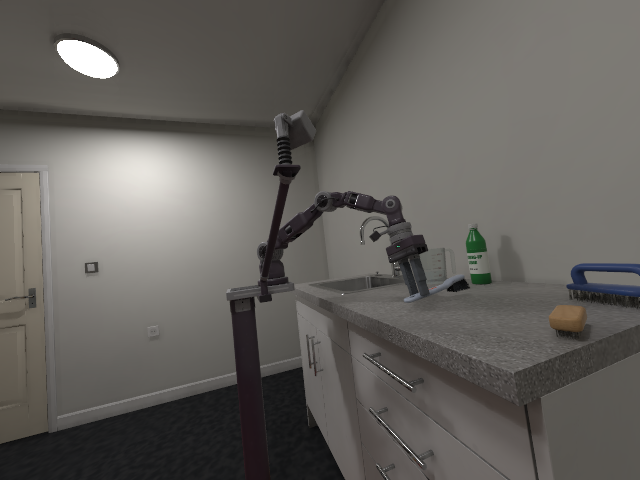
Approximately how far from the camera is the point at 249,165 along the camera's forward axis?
2489mm

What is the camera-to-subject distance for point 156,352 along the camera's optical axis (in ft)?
6.818

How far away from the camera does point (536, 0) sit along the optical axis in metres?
0.744

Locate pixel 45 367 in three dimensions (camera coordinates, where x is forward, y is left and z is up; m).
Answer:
(1.847, 2.082, -0.967)

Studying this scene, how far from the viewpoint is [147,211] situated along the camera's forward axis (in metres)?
2.161

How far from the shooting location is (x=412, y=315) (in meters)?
0.588

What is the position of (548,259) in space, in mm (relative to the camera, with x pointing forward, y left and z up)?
(769, -722, -62)

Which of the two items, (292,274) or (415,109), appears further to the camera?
(292,274)

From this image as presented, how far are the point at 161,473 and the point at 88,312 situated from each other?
4.491 ft

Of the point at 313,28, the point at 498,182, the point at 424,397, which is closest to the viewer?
the point at 424,397

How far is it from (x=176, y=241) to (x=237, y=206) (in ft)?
2.062

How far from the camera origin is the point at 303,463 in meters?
1.289

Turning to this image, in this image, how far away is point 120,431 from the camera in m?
1.732

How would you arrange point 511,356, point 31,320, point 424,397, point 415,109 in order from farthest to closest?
point 31,320
point 415,109
point 424,397
point 511,356

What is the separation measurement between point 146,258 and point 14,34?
1529 mm

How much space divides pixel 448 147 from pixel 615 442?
102.7cm

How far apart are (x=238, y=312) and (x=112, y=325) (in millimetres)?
1807

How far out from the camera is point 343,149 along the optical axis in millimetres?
2063

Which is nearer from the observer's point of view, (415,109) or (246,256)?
(415,109)

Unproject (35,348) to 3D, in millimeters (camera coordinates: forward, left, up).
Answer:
(1840, 2149, -820)

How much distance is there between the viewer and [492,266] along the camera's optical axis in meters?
0.940

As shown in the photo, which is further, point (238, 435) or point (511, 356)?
point (238, 435)

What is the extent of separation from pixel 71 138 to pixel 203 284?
5.331 ft
